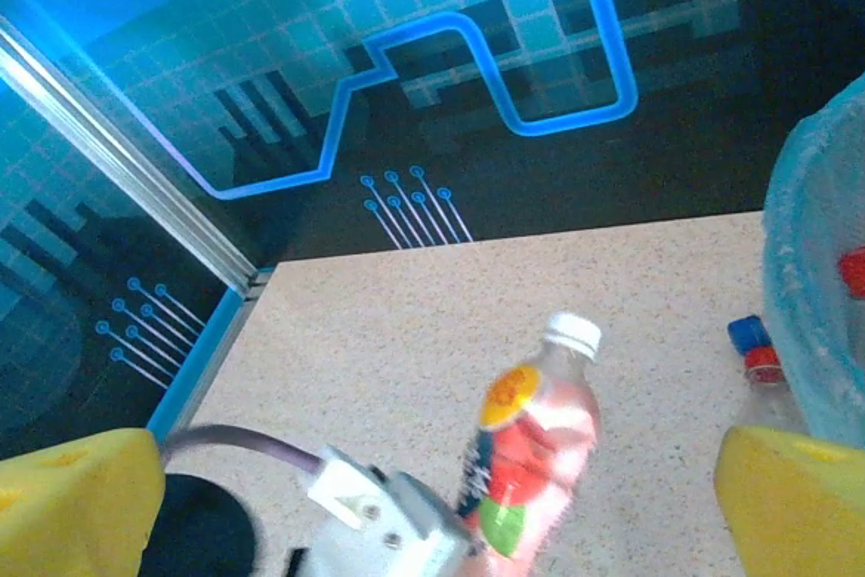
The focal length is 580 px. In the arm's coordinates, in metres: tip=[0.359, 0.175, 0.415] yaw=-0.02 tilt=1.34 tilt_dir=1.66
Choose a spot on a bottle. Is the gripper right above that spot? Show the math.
Bottle: pixel (537, 447)
Spot straight below the gripper: below the image
Gap right in the image ~ -0.026 m
Gap up in the image ~ 0.091 m
Image right, in the arm's axes = (cos(yaw), sin(yaw)) = (cos(-0.02), sin(-0.02)) = (1.000, -0.020)
Image up, in the arm's axes = (-sin(yaw), cos(yaw)) = (0.020, 1.000)
Move = gap right * image right + gap up * image up = -0.026 * (1.000, -0.020) + 0.091 * (0.020, 1.000) = (-0.024, 0.092) m
Target = tip + move = (0.359, 0.175) + (-0.024, 0.092) = (0.335, 0.267) m
Distance to move = sqrt((-0.024)**2 + 0.092**2) = 0.095 m
Lined up (within 0.02 m)? 0.095 >= 0.02, so no
